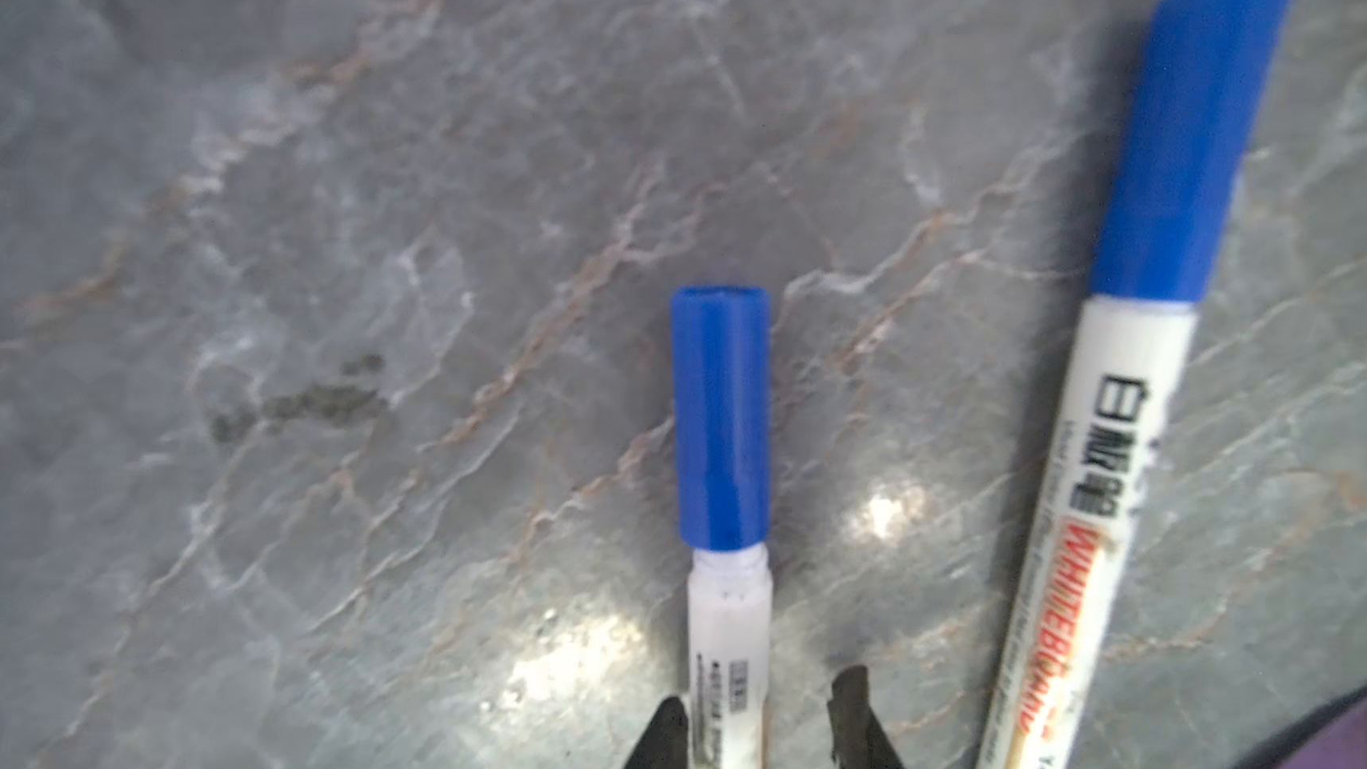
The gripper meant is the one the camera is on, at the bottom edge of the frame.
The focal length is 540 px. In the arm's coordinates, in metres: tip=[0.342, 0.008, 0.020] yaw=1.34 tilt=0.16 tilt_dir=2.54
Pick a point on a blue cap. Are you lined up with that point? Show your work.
Blue cap: at (1214, 29)
Going straight down, the gripper lands at: (756, 727)
Gap right in the image ≈ 0.053 m
Gap up in the image ≈ 0.098 m
Image right, in the arm's axes = (cos(yaw), sin(yaw)) = (cos(1.34), sin(1.34)) = (0.229, 0.973)
Image up, in the arm's axes = (-sin(yaw), cos(yaw)) = (-0.973, 0.229)
Move = gap right × image right + gap up × image up = 0.053 × (0.229, 0.973) + 0.098 × (-0.973, 0.229) = (-0.083, 0.074) m
Target = tip + move = (0.342, 0.008) + (-0.083, 0.074) = (0.259, 0.082) m
Distance to move = √((-0.083)² + 0.074²) = 0.111 m
Lined up (within 0.02 m)? 0.111 ≥ 0.02, so no
